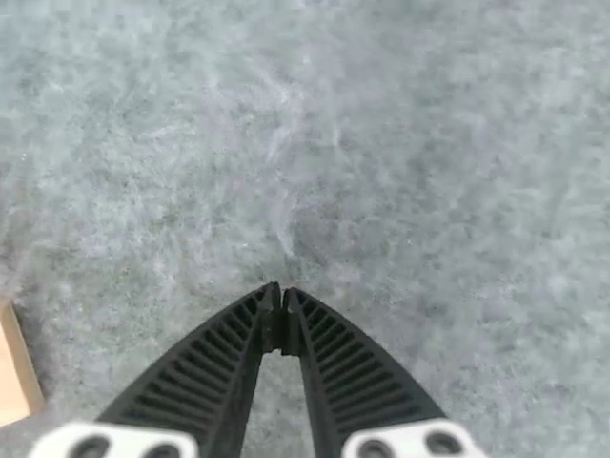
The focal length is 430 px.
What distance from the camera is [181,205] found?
159 mm

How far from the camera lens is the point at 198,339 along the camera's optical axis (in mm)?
102

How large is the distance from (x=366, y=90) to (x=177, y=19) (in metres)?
0.076

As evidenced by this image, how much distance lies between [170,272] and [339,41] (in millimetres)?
109

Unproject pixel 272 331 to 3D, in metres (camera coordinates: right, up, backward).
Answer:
(-0.008, -0.029, -0.118)

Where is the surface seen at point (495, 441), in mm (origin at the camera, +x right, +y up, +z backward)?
(74, -82, -165)

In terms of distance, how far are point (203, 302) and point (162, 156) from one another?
0.056 m

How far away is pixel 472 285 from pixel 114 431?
13.7 cm

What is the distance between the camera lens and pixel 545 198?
17.4 cm

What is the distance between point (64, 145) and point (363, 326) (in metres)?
0.127

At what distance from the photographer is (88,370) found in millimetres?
152

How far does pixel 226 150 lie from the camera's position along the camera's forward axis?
0.529 feet

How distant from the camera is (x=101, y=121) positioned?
0.158 meters

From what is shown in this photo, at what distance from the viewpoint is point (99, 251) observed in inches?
6.10

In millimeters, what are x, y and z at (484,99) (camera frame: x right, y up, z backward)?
(73, 50, -174)

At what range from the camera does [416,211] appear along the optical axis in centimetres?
16.8

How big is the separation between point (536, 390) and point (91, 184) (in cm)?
18.4

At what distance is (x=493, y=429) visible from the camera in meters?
0.165
